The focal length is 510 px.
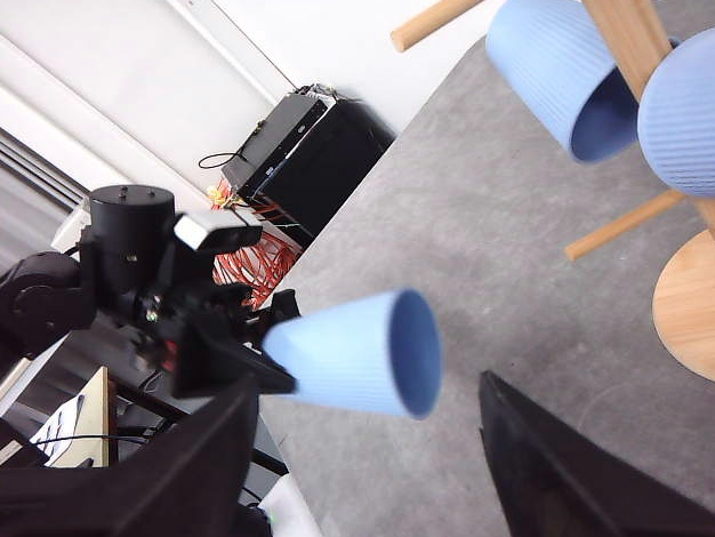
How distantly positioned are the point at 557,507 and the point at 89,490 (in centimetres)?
7.2

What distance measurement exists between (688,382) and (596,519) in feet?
1.23

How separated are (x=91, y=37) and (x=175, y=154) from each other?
0.51 metres

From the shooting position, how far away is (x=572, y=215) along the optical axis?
1.822ft

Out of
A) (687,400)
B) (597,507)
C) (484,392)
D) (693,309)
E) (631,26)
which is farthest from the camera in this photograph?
(693,309)

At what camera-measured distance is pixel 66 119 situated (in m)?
2.05

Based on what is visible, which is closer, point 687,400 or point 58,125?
point 687,400

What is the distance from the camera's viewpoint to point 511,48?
0.34 meters

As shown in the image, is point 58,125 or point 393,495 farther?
point 58,125

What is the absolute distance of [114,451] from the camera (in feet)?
3.79

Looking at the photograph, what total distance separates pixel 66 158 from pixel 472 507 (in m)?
2.20

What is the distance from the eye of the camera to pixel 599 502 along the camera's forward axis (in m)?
0.07

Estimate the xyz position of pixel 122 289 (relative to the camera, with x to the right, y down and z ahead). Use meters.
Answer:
(-0.170, 0.015, 0.379)

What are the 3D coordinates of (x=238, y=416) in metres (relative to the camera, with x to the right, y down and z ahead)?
(-0.025, 0.030, 0.107)

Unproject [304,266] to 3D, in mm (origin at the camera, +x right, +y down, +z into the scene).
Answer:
(-96, -3, 938)

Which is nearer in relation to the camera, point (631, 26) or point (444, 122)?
point (631, 26)

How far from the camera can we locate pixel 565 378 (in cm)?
44.8

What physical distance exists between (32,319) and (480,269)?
444mm

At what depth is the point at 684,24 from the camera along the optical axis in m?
0.61

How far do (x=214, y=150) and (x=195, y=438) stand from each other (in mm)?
2307

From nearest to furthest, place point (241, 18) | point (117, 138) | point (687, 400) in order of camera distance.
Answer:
point (687, 400) < point (241, 18) < point (117, 138)

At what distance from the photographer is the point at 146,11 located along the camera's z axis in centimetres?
198.4

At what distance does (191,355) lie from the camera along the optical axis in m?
0.36
